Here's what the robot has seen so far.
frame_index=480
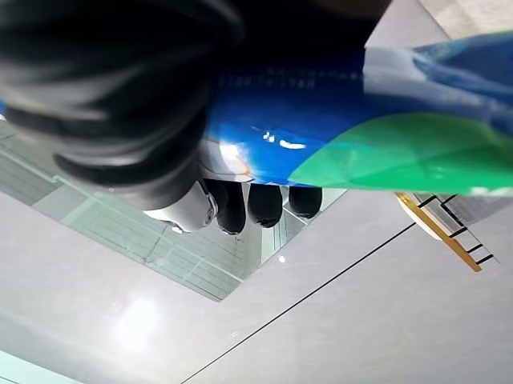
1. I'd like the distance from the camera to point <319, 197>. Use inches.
5.2
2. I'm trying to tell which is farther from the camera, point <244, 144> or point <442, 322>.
point <442, 322>
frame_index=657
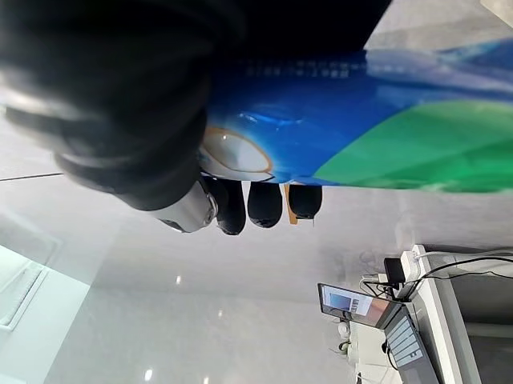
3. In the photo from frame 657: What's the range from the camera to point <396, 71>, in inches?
2.5
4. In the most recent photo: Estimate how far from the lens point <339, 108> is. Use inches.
2.6
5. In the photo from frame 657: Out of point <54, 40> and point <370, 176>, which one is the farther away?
point <370, 176>
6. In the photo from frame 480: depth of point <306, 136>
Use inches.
2.8
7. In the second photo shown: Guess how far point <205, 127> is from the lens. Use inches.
2.8
